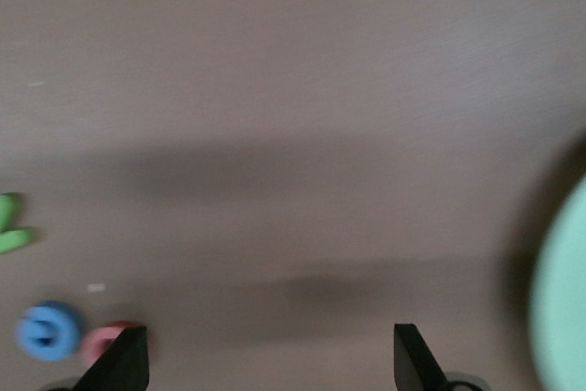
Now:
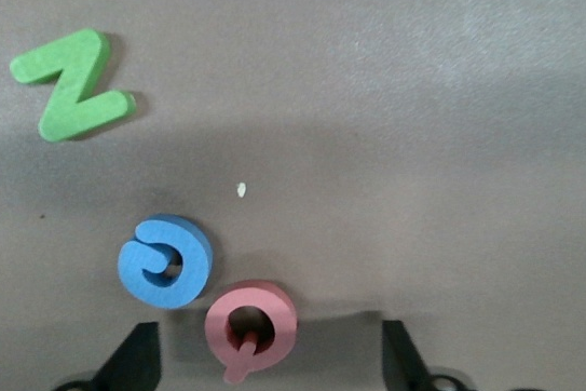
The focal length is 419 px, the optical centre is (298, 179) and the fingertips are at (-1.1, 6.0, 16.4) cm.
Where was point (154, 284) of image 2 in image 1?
[39, 346]
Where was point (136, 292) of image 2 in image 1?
[27, 351]
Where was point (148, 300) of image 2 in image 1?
[35, 356]
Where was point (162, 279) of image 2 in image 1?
[44, 342]
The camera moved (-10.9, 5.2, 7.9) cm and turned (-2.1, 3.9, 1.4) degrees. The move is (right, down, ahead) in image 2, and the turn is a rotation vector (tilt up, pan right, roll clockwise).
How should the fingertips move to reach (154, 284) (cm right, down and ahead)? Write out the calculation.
Match in image 1: (39, 346)
Lens distortion: small
With the camera's turn undone = (39, 346) rotated by (2.1, -3.9, -1.4) degrees = (6, 342)
Shift in x = 6 − 154 = -148 px
Pixels from centre = 6 − 298 = -292 px
Depth = (focal length × move right − pixels from centre × move ahead) / shift = (419 × (-10.9) − (-292) × 7.9) / (-148) = (-4567.1 − (-2306.8)) / (-148) = -2260.3 / (-148) = 15.3 cm
Right of the camera = (x − centre x) × depth / focal length = (154 − 298) × 15.3 / 419 = -5.3 cm
Down from the camera = (y − centre y) × depth / focal length = (284 − 179) × 15.3 / 419 = 3.8 cm
Offset = (right, down, depth) − fingertips = (-5.3, 3.8, 15.3) − (-1.1, 6.0, 16.4) = (-4.2, -2.2, -1.1) cm
If I closed now, would that point be between the fingertips? no
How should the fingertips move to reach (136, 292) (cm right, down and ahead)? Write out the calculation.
Match in image 1: (27, 351)
Lens distortion: small
With the camera's turn undone = (27, 351) rotated by (2.1, -3.9, -1.4) degrees = (-7, 348)
Shift in x = -7 − 136 = -143 px
Pixels from centre = -7 − 298 = -305 px
Depth = (focal length × move right − pixels from centre × move ahead) / shift = (419 × (-10.9) − (-305) × 7.9) / (-143) = (-4567.1 − (-2409.5)) / (-143) = -2157.6 / (-143) = 15.1 cm
Right of the camera = (x − centre x) × depth / focal length = (136 − 298) × 15.1 / 419 = -5.8 cm
Down from the camera = (y − centre y) × depth / focal length = (292 − 179) × 15.1 / 419 = 4.1 cm
Offset = (right, down, depth) − fingertips = (-5.8, 4.1, 15.1) − (-1.1, 6.0, 16.4) = (-4.7, -1.9, -1.3) cm
If I closed now, would that point be between the fingertips? no
